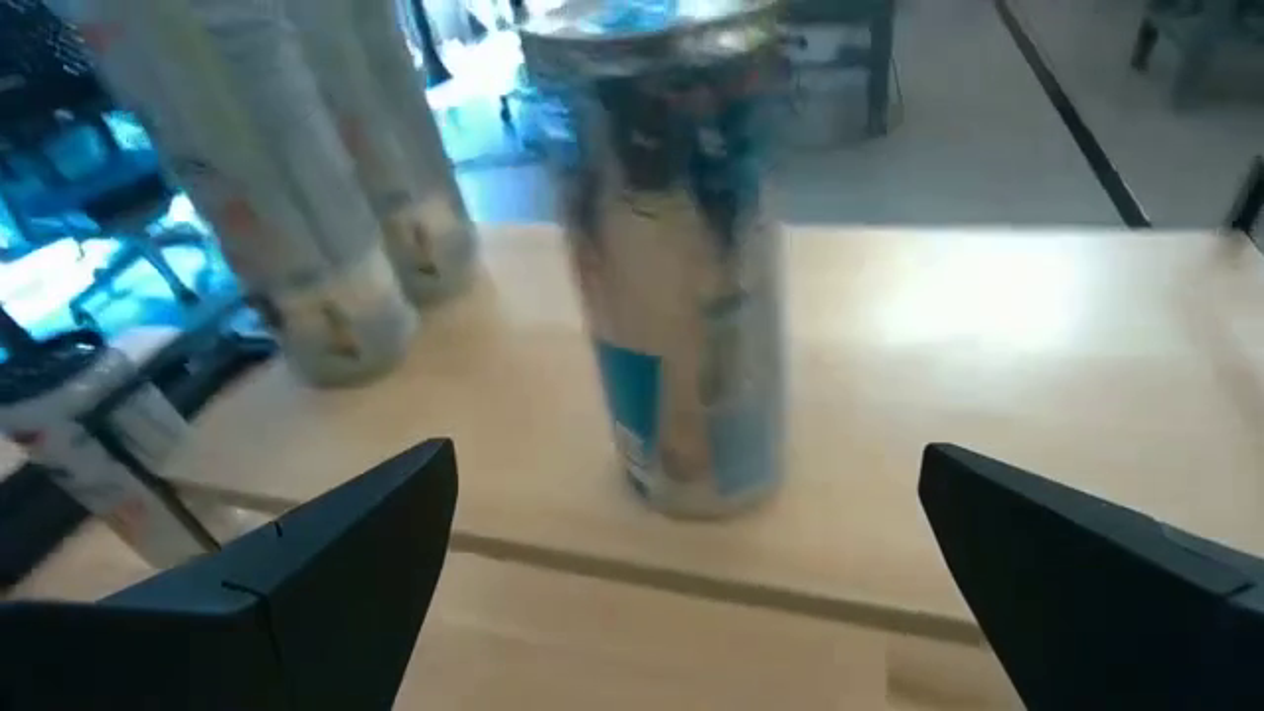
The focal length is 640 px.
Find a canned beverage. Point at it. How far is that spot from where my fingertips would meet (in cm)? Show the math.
Where the fingertips would meet: pixel (707, 463), depth ≈ 10.9 cm
Canned beverage: pixel (656, 85), depth ≈ 11.2 cm
Ahead = object depth − fingertip depth = 11.2 − 10.9 = 0.3 cm
Right of the fingertips ≈ -0.8 cm
Down from the fingertips ≈ -6.6 cm
Straight-line distance = √(ahead² + right² + down²) = √(0.3² + (-0.8)² + (-6.6)²) = 6.7 cm
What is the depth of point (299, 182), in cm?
21.8
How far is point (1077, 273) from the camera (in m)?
0.256
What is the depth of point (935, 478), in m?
0.103
